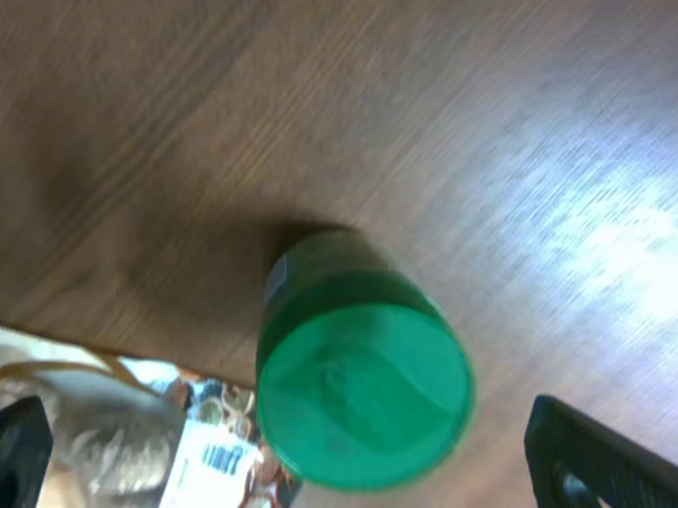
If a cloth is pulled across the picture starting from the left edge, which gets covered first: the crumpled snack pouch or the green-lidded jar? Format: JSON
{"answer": "the crumpled snack pouch"}
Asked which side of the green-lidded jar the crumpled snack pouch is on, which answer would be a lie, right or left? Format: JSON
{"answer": "right"}
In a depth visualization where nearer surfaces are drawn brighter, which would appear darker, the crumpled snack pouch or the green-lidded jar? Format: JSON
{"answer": "the crumpled snack pouch"}
